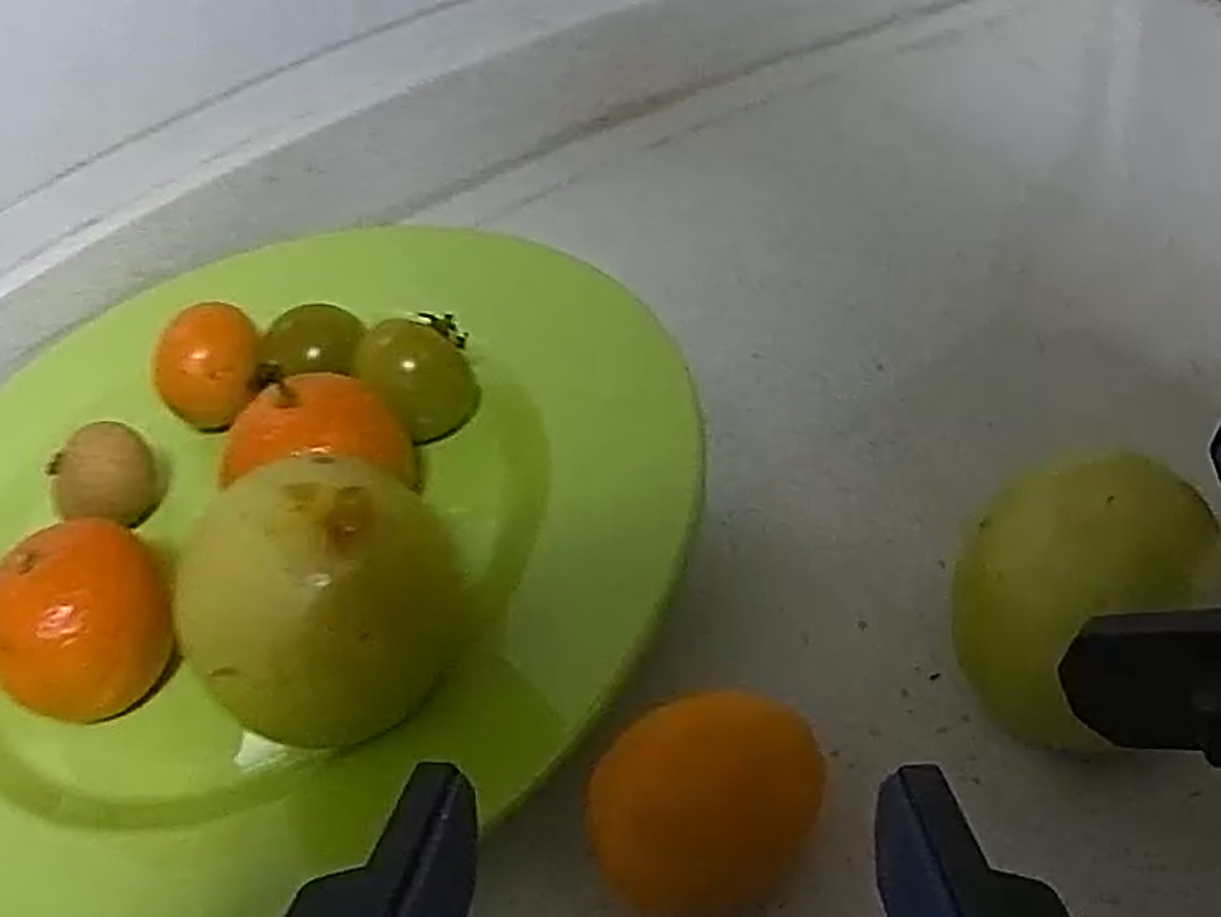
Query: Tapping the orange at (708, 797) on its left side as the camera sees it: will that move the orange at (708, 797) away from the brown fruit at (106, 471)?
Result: yes
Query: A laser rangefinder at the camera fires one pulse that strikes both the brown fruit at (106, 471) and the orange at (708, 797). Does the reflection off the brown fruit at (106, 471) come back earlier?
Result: no
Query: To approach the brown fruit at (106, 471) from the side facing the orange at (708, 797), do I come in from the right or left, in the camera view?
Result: right
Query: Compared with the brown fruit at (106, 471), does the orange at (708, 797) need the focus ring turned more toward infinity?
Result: no
